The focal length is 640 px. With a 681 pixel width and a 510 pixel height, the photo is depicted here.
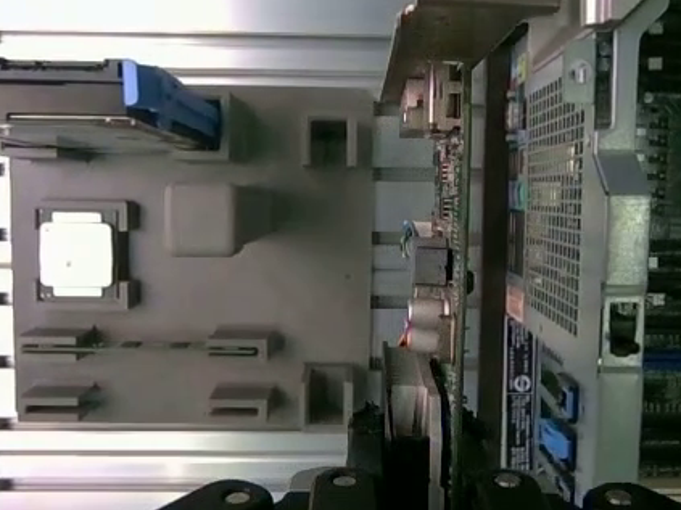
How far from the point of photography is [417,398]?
136 millimetres

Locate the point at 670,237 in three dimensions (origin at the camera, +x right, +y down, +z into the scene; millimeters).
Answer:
(200, -11, 370)

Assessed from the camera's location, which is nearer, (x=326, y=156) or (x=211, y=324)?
(x=326, y=156)

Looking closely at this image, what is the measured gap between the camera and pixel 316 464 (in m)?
0.415

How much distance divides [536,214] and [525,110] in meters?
0.062

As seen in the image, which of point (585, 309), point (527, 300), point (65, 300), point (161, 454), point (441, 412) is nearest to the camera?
point (441, 412)

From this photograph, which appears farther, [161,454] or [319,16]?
[161,454]

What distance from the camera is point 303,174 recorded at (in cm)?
39.2

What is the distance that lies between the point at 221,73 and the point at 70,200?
119 mm

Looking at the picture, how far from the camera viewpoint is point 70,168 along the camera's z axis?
394mm

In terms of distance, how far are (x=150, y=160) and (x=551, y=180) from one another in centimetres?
23.8

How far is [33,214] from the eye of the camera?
1.304 feet

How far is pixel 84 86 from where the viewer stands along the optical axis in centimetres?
24.1

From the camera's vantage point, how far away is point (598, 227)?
0.230 m

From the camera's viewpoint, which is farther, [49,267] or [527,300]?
[49,267]

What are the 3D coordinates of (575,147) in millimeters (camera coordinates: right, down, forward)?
(98, -45, 256)

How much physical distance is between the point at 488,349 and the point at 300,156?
0.165 metres

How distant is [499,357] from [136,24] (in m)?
0.304

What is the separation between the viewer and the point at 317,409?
0.383 meters

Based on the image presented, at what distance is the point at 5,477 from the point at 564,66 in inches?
16.35

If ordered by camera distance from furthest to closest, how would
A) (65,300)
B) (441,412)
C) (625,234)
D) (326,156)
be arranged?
(65,300) → (326,156) → (625,234) → (441,412)

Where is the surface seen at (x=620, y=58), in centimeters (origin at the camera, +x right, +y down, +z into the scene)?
(10.7, -7.5, 23.3)

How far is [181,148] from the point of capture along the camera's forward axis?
351mm
